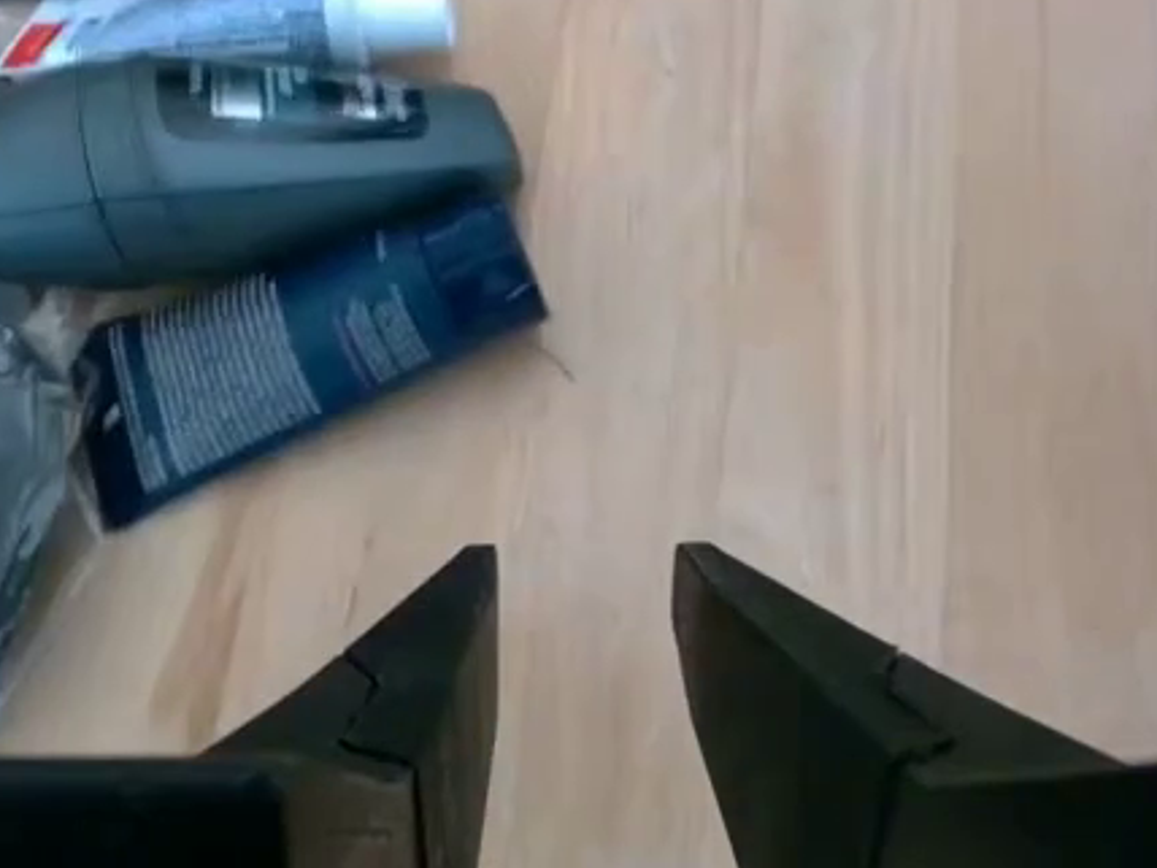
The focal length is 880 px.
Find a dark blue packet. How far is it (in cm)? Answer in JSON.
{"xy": [214, 374], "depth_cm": 17.6}
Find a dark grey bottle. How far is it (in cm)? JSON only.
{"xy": [144, 171], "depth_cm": 15.6}
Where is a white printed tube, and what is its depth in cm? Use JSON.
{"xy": [323, 14], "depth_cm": 18.9}
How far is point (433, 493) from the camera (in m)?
0.180
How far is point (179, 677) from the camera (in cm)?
17.2
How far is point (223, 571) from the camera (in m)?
0.177
